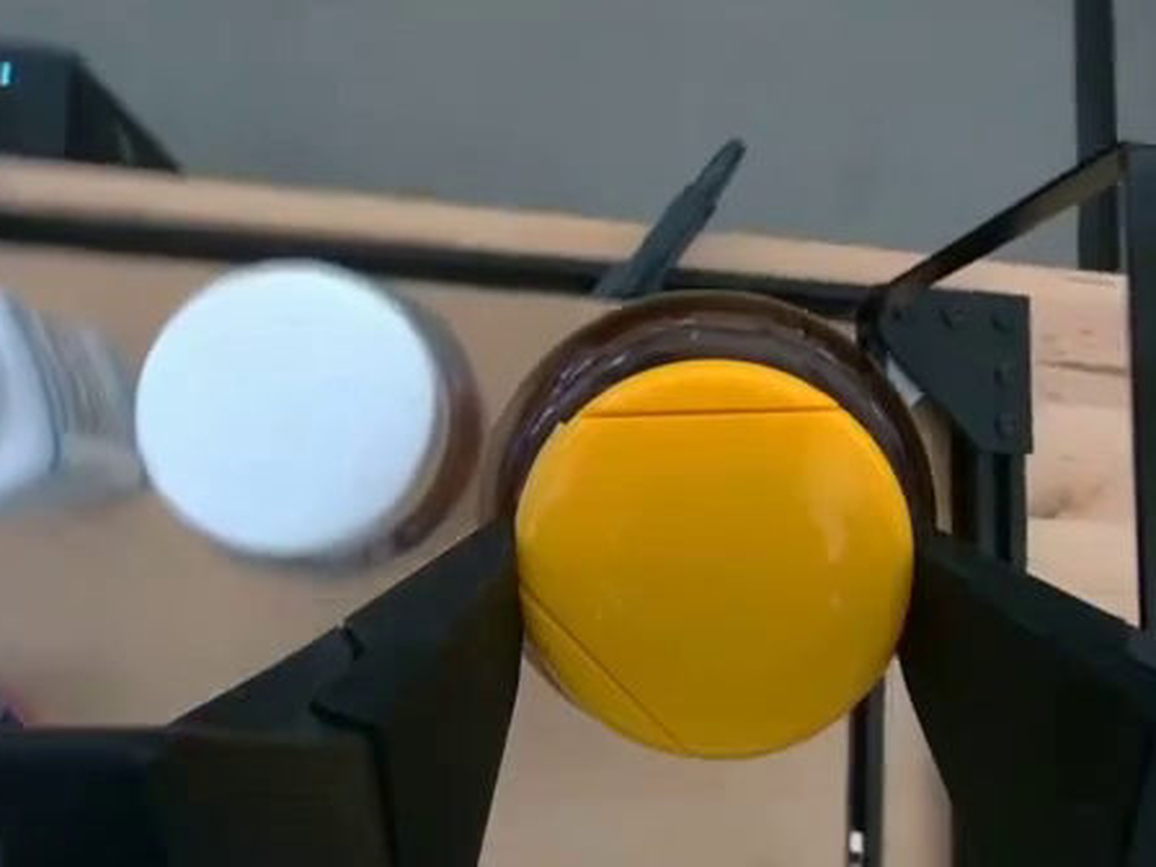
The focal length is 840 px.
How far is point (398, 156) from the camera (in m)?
1.189
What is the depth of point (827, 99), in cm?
130.2
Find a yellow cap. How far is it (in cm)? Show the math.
Location: (713, 522)
Endpoints: (714, 362), (714, 754)
Size in pixels = 754 − 362 = 392 px
Real size ≈ 4.6 cm
Depth = focal length × real size ÷ size in pixels = 840 × 4.6 ÷ 392 = 9.9 cm
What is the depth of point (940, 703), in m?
0.090
